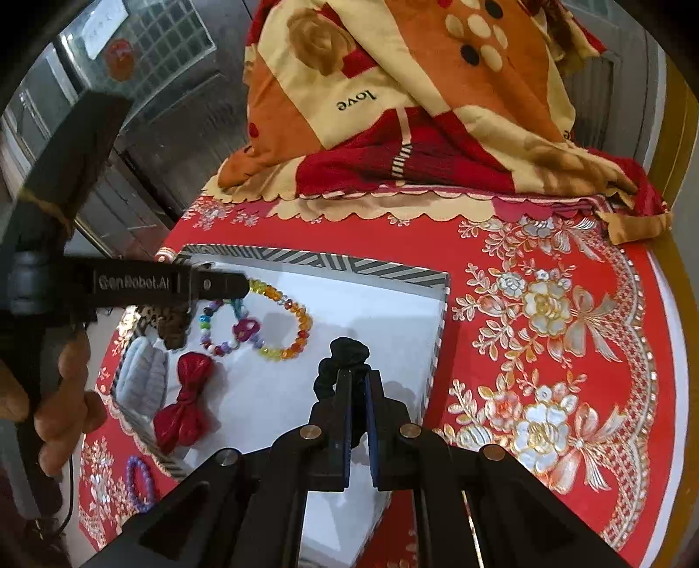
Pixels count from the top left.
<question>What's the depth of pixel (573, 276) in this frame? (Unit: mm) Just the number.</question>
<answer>189</answer>
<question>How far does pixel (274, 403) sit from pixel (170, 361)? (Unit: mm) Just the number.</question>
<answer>158</answer>
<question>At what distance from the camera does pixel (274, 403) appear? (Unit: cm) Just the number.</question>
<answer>20.4</answer>
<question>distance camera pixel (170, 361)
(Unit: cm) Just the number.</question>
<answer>25.7</answer>
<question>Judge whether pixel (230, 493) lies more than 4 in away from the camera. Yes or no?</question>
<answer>no</answer>
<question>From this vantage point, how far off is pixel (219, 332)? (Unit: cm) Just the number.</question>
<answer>25.6</answer>
